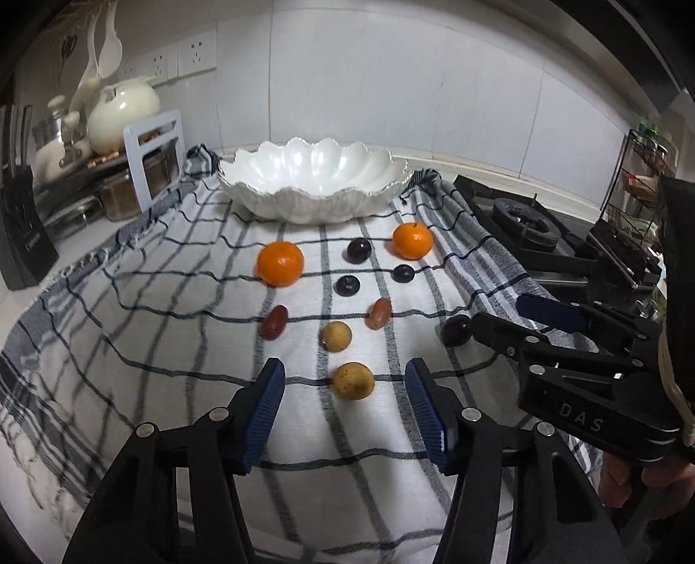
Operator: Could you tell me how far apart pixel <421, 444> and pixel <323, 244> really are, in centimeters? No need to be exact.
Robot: 23
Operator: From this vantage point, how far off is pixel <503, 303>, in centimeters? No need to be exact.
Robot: 24
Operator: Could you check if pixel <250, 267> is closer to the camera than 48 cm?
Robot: yes
